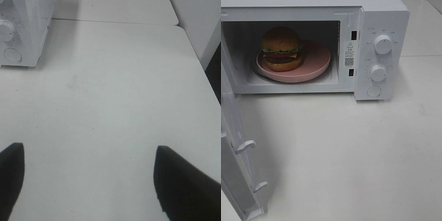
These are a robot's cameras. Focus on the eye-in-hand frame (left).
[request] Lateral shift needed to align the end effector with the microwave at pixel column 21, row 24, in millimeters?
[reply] left 126
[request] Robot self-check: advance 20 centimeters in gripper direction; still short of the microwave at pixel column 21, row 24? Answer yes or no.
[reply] yes
